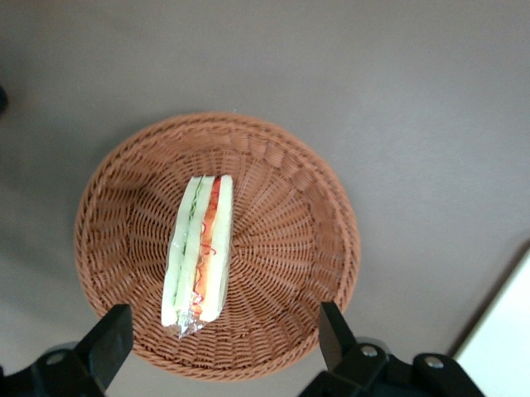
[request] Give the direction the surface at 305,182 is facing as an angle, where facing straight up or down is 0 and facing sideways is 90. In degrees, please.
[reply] 57
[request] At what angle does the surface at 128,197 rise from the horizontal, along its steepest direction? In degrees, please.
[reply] 53
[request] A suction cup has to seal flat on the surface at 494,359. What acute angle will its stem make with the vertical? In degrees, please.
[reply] 1
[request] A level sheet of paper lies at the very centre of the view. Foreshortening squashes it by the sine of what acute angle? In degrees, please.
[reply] 79
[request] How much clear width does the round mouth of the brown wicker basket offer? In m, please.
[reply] 0.275
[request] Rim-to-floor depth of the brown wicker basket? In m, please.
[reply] 0.041
